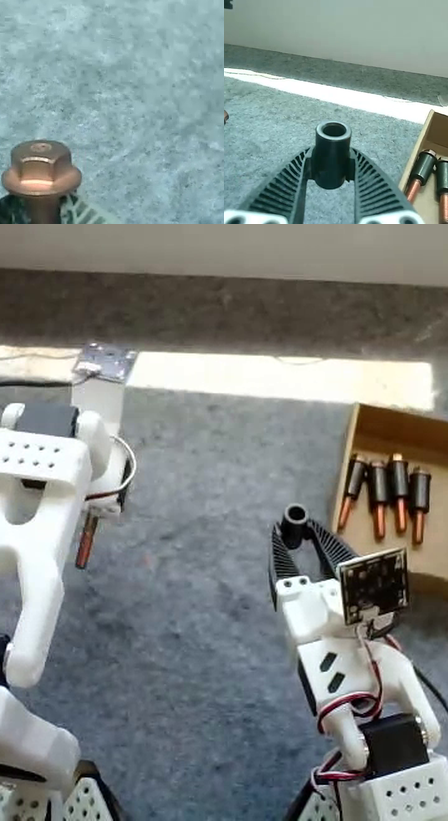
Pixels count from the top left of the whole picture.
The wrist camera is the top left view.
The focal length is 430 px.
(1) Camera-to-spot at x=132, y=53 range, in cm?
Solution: 17
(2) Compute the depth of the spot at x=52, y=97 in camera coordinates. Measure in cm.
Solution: 17
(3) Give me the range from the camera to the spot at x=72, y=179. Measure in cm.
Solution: 11
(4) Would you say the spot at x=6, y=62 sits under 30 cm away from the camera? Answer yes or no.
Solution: Yes.
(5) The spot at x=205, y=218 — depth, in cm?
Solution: 19
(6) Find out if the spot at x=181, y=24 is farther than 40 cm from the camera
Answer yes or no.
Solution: No.
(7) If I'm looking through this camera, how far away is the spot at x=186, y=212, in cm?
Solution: 19
